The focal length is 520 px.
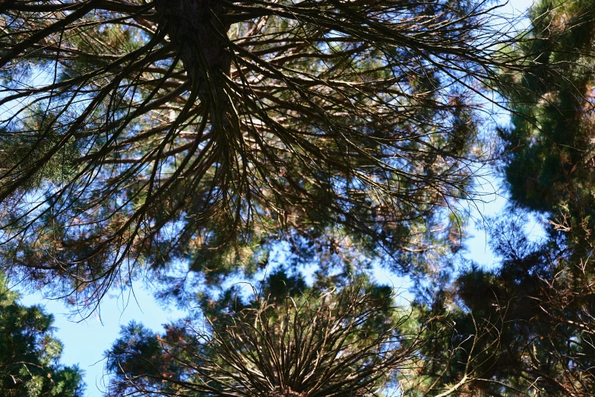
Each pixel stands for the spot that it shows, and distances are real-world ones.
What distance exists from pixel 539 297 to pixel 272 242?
290cm

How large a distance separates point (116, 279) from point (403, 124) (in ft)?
8.83

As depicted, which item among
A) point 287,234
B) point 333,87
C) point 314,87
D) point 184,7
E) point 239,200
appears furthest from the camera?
point 287,234

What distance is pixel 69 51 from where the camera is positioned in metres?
3.13

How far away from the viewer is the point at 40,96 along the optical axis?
3.24 meters

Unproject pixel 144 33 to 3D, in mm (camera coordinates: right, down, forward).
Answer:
(-1428, -1538, 4836)

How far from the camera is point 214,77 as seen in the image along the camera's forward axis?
8.57 ft

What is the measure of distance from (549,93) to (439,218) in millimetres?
1521

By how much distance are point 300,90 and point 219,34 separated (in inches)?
24.1

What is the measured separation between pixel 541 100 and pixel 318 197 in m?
2.50

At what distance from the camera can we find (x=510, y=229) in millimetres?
5086

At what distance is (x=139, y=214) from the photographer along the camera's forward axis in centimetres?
344

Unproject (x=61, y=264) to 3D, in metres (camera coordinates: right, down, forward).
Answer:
(-1.54, 0.43, 3.38)

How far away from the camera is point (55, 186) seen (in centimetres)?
326

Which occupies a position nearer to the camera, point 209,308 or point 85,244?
point 85,244

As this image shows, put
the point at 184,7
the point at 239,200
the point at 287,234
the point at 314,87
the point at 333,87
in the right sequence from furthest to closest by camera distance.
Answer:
the point at 287,234
the point at 314,87
the point at 239,200
the point at 333,87
the point at 184,7

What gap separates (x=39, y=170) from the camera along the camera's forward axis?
298 cm

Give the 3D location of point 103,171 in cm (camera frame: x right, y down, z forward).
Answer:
(-190, -26, 507)

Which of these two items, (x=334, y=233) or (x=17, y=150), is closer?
(x=17, y=150)

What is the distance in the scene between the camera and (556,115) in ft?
15.0

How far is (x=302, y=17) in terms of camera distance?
8.16 ft

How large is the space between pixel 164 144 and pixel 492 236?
11.9 feet
